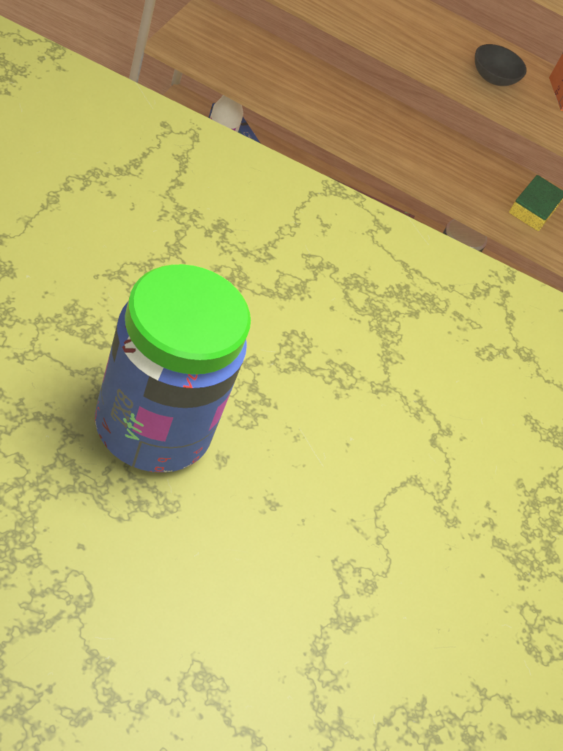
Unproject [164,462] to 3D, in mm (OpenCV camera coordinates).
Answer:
(-59, 44, 586)

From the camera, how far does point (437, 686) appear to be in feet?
1.86

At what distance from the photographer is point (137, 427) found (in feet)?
1.86

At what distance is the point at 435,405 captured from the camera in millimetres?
680

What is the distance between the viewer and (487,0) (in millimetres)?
2658

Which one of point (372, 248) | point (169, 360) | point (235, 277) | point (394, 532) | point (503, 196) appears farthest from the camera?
point (503, 196)

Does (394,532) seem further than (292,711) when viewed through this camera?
Yes

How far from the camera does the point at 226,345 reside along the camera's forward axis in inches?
20.96

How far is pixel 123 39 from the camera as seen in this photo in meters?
2.21

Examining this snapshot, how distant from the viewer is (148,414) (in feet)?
1.82

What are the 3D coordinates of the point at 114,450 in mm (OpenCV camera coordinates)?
(-85, 38, 589)

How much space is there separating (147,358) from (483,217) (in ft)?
4.61

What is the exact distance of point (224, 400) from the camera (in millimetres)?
569

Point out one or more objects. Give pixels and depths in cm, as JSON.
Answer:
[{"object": "jar", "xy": [171, 367], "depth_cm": 53.0}]

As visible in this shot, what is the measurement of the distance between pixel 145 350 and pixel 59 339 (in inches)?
4.76

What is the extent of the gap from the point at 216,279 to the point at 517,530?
0.23 meters

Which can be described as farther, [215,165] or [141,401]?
[215,165]

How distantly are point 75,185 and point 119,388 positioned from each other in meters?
0.20
